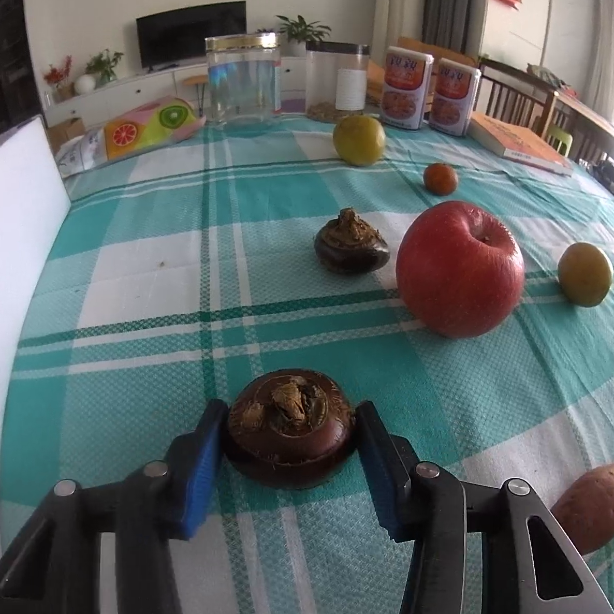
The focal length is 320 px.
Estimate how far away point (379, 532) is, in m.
0.100
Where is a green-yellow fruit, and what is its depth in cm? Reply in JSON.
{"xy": [357, 135], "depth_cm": 24.4}
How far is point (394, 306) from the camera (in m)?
0.166
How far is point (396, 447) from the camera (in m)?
0.085
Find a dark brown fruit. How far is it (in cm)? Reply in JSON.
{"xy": [349, 245], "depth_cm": 16.2}
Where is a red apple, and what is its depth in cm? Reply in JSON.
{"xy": [458, 259], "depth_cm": 11.8}
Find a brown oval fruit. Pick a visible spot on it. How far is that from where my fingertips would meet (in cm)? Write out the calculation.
Where the fingertips would meet: at (288, 409), depth ≈ 13.1 cm
Brown oval fruit: at (288, 435), depth ≈ 9.4 cm
Forward = object depth - fingertip depth = 9.4 - 13.1 = -3.7 cm
Right of the fingertips ≈ 0.0 cm
Down from the fingertips ≈ -0.1 cm
Straight-line distance = sqrt(forward^2 + right^2 + down^2) = sqrt((-3.7)^2 + 0.0^2 + (-0.1)^2) = 3.7 cm
